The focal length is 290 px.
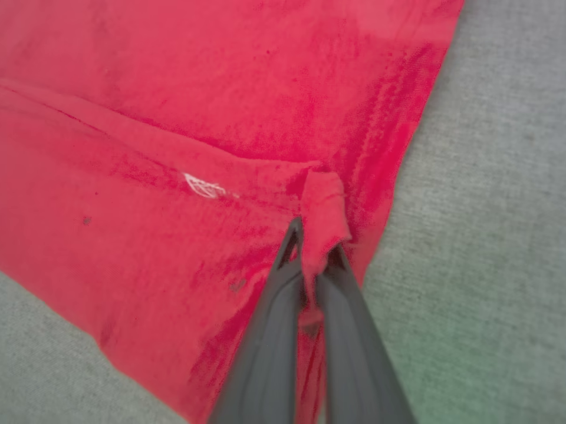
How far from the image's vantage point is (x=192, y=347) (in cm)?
10.9

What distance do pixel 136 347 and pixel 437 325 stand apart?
0.114 metres

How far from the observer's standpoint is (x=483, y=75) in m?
0.107

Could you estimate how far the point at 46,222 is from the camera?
0.142m

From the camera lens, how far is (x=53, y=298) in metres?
0.136

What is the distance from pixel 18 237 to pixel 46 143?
0.161 ft

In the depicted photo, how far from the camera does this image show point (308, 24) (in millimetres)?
128

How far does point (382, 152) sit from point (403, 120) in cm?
1.6

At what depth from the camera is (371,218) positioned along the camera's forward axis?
10.3cm

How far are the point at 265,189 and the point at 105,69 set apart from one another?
0.386 feet

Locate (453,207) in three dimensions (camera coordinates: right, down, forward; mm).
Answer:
(62, -2, 98)

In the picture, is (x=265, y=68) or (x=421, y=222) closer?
(x=421, y=222)

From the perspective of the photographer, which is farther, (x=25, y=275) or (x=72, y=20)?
(x=72, y=20)

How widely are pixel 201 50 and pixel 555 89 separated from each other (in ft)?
0.508

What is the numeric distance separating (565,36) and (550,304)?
0.109 meters

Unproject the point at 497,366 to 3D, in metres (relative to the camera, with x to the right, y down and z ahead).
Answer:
(0.069, 0.051, 0.086)

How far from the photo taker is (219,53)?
0.138 metres

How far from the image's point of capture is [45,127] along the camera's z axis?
0.154 metres

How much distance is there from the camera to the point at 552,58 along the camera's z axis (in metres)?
0.102

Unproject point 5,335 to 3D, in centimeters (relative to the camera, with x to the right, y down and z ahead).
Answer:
(-13.8, 6.1, 14.6)

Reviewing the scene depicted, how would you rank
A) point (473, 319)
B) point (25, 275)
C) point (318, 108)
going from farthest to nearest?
point (25, 275) → point (318, 108) → point (473, 319)

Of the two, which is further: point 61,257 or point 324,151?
point 61,257

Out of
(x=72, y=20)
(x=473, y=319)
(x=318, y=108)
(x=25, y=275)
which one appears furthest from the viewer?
(x=72, y=20)
